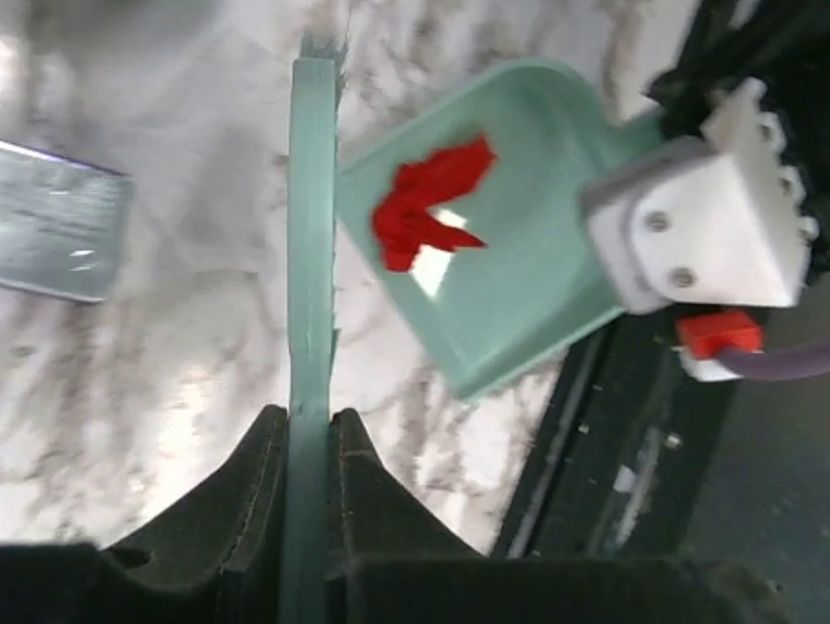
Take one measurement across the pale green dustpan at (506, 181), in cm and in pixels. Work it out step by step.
Actual size ≈ 13.7 cm
Edge pixels: (450, 96), (599, 324)
Apparent size = sqrt((599 - 450)^2 + (324 - 96)^2) = 272 px
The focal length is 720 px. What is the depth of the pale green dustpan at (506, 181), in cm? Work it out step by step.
Distance = focal length * actual size / apparent size = 720 * 13.7 / 272 = 36.3 cm
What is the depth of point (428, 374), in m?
0.378
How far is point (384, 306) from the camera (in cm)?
36.0
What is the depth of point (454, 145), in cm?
35.6
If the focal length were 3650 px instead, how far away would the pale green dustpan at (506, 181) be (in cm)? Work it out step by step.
Distance = focal length * actual size / apparent size = 3650 * 13.7 / 272 = 183.8 cm
